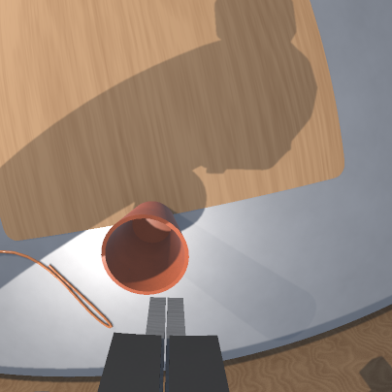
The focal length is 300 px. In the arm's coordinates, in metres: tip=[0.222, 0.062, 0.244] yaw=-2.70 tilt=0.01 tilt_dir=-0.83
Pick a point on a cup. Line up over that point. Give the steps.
Cup: at (146, 250)
Going straight down, the gripper lands at: (169, 217)
Offset right in the image ~ -0.022 m
Offset up in the image ~ -0.030 m
Image right, in the arm's axes = (cos(yaw), sin(yaw)) = (cos(-2.70), sin(-2.70)) = (-0.904, -0.427)
Image up, in the arm's axes = (-sin(yaw), cos(yaw)) = (0.427, -0.904)
Move = offset right * image right + offset up * image up = -0.022 * (-0.904, -0.427) + (-0.030) * (0.427, -0.904) = (0.007, 0.037) m
New position = tip + move = (0.222, 0.062) + (0.007, 0.037) = (0.229, 0.099) m
Length of the move = sqrt(0.007**2 + 0.037**2) = 0.038 m
Lined up before moving (within 0.02 m)? 0.038 >= 0.02, so no
